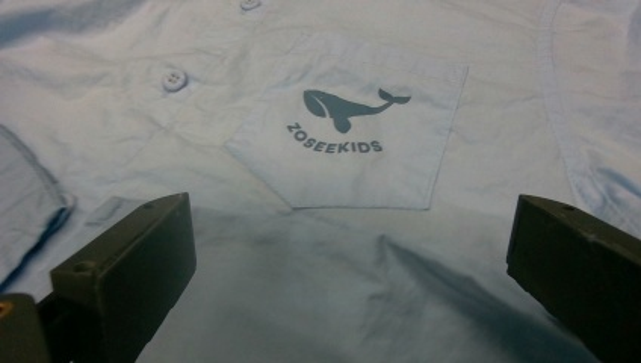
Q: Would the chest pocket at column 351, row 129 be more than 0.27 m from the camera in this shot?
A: no
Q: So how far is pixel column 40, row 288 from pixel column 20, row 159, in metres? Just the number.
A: 0.068
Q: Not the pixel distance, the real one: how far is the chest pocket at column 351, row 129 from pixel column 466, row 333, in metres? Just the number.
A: 0.086
